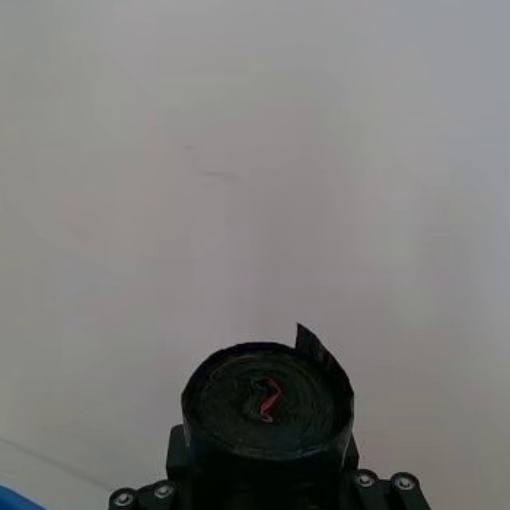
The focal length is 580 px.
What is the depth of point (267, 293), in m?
0.471
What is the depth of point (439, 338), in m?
0.396
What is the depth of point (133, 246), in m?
0.547
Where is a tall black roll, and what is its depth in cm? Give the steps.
Pixel: (267, 407)
Endpoints: (188, 449), (349, 437)
Size in pixels = √((349 - 188)² + (449 - 437)²) = 161 px
Real size ≈ 3.8 cm
Depth = focal length · real size / size in pixels = 580 · 3.8 / 161 = 13.7 cm
